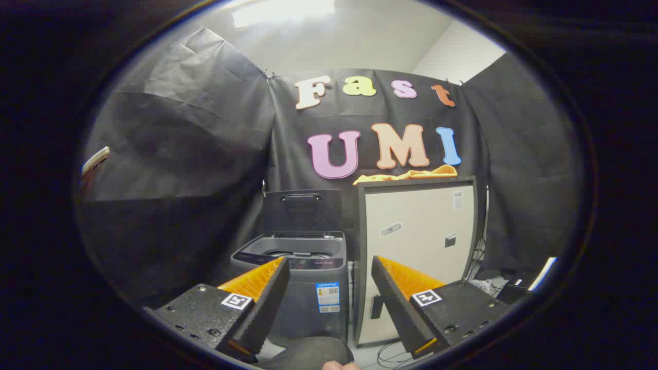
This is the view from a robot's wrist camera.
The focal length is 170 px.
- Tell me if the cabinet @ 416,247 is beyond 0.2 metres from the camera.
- Yes
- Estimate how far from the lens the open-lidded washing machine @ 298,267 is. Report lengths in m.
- 0.407 metres
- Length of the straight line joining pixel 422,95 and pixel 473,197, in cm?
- 98.8 centimetres
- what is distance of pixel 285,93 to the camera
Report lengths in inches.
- 36.0 inches
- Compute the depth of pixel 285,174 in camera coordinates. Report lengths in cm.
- 92.7 centimetres
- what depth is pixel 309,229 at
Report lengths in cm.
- 69.7 centimetres
